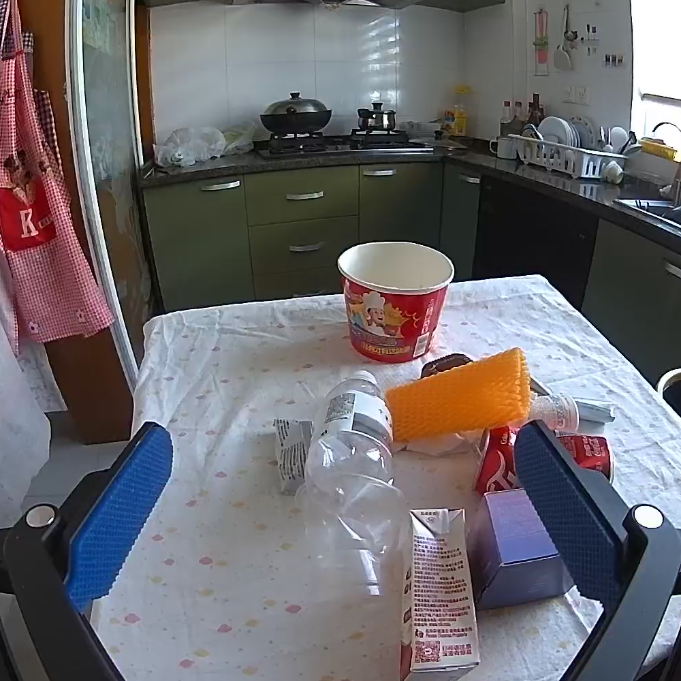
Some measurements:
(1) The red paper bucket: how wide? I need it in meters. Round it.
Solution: 0.11
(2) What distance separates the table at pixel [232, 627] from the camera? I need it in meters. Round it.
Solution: 0.22
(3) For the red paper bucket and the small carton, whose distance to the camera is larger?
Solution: red paper bucket
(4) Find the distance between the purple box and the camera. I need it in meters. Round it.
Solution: 0.20
